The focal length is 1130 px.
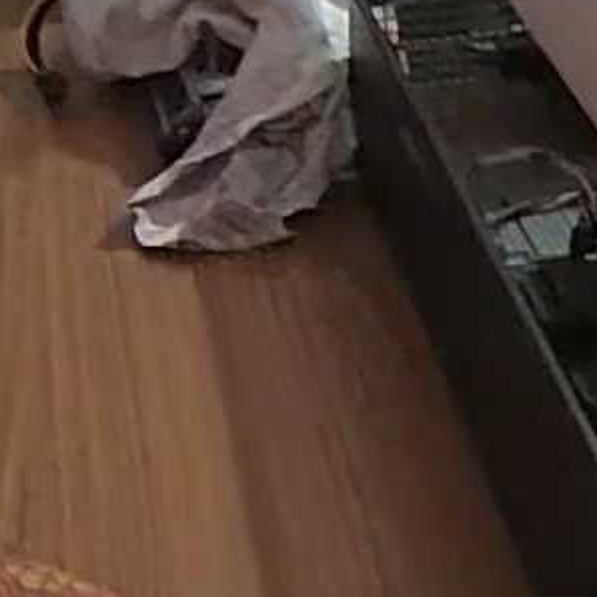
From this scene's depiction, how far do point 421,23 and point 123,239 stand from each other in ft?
0.62

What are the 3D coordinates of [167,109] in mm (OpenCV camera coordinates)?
(-73, -107, 648)

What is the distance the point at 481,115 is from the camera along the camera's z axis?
0.57 metres

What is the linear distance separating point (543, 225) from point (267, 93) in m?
0.16

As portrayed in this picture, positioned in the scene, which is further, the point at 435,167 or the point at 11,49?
the point at 11,49

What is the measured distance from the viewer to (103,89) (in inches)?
26.41

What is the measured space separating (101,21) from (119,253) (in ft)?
0.56

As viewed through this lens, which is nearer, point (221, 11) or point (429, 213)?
point (429, 213)

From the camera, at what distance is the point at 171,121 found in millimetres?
640

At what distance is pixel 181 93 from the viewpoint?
0.65m

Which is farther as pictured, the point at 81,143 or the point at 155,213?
the point at 81,143

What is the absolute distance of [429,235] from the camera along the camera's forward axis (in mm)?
553

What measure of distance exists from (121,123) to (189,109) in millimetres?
44

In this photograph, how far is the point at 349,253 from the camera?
561 mm

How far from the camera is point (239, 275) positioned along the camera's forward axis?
0.57 m

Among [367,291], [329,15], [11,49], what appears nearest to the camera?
[367,291]

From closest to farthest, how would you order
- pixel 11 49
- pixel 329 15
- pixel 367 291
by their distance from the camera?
pixel 367 291 < pixel 329 15 < pixel 11 49

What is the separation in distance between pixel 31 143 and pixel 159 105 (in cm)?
7.7

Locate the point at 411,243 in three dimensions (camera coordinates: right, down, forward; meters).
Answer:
(0.056, -0.027, 0.553)

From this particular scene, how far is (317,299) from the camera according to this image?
549 millimetres

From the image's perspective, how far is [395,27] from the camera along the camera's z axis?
0.58 meters

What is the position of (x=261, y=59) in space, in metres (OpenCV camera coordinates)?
(-0.019, -0.126, 0.601)

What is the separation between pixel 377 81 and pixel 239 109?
7.5 cm
